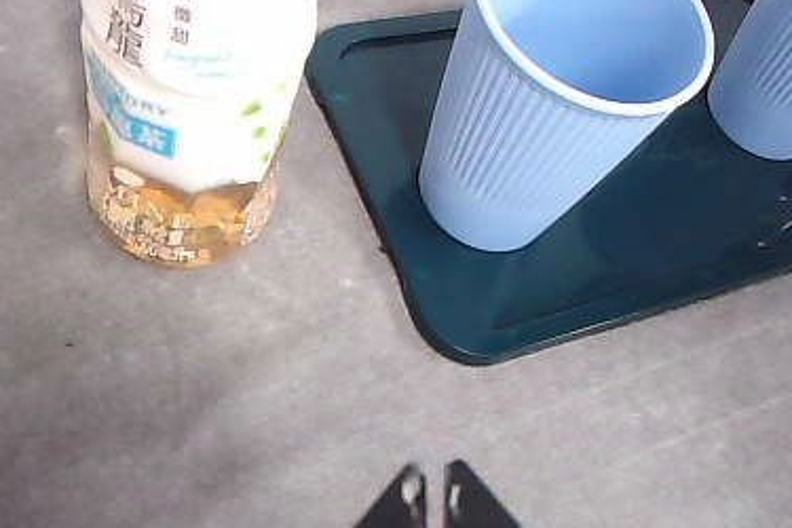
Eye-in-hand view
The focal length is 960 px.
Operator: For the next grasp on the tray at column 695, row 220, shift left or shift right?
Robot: Right, I think.
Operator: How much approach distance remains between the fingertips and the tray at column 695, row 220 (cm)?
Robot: That'd be 29.7cm.
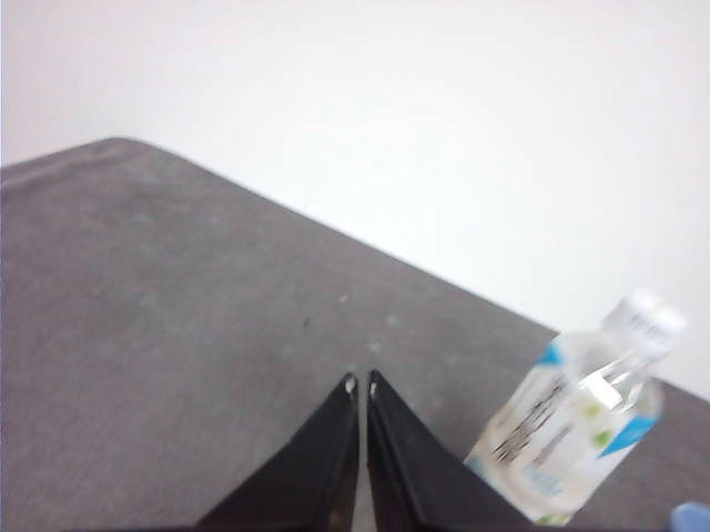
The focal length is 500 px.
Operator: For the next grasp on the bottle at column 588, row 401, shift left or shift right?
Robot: Right, I think.
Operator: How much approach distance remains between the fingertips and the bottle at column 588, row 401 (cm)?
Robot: That'd be 10.2cm.
